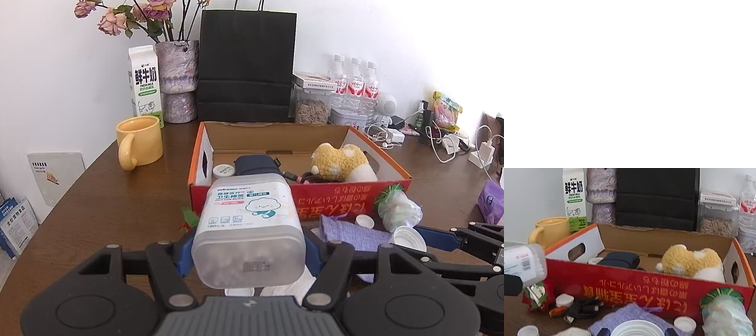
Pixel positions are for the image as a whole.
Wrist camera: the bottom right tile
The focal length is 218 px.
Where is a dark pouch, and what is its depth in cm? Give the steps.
Location: (620, 258)
Opposite edges: (604, 257), (639, 261)
Apparent span = sqrt((639 - 604)**2 + (261 - 257)**2) = 35 px
Real span ~ 6.8 cm
Distance from the camera = focal length * real span / apparent span = 218 * 6.8 / 35 = 42.4 cm
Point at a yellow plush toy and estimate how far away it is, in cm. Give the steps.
Location: (691, 261)
Opposite edges: (662, 257), (723, 266)
Apparent span = sqrt((723 - 662)**2 + (266 - 257)**2) = 62 px
Real span ~ 10.1 cm
Distance from the camera = focal length * real span / apparent span = 218 * 10.1 / 62 = 35.5 cm
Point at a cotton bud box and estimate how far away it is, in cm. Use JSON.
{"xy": [506, 261], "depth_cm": 17.2}
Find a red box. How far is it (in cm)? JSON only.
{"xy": [637, 288], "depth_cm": 29.0}
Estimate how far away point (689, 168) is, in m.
0.54
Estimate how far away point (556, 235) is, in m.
0.52
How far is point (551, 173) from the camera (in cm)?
83.0
